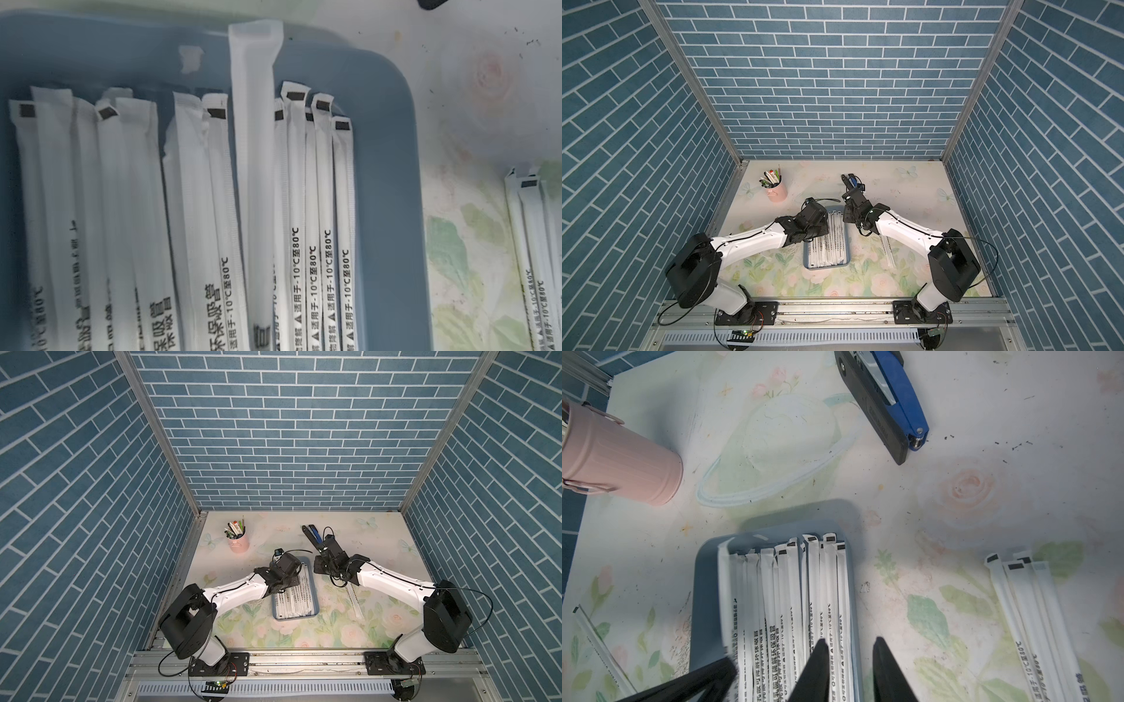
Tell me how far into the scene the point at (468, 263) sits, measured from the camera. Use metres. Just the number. 0.231
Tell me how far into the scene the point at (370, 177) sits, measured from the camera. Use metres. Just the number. 0.185
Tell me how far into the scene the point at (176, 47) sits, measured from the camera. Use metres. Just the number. 0.128
